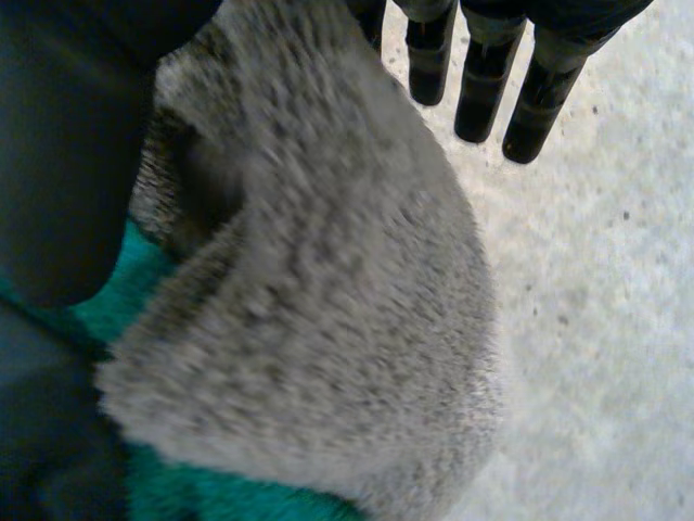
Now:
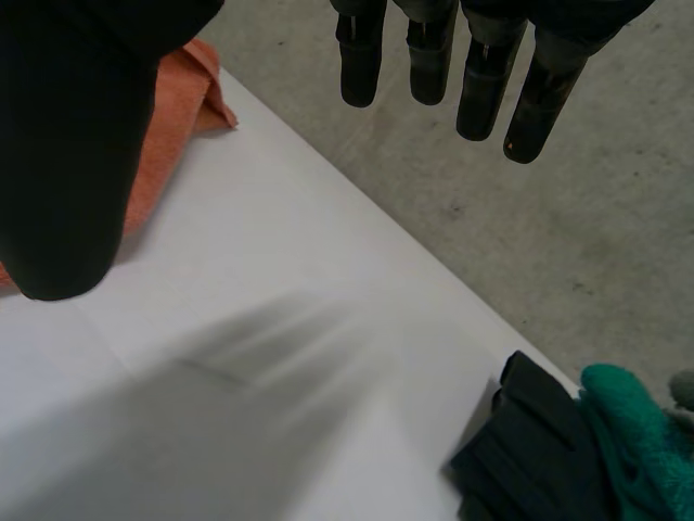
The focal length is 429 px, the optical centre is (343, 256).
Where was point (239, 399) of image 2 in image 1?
out of view
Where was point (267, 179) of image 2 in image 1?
out of view
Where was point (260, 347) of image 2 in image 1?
out of view
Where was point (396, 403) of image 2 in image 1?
out of view
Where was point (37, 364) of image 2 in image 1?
out of view
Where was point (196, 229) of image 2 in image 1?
out of view
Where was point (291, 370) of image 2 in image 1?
out of view
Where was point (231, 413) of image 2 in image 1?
out of view
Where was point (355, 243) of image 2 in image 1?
out of view
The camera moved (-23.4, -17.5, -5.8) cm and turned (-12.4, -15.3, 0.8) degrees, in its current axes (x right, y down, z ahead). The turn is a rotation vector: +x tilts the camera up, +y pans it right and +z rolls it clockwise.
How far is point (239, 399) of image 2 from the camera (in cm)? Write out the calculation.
In image 1: out of view, so can't triangulate
Depth by eye ≈ 21.6 cm
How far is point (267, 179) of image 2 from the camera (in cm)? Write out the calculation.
In image 1: out of view, so can't triangulate
Depth by eye ≈ 47.5 cm
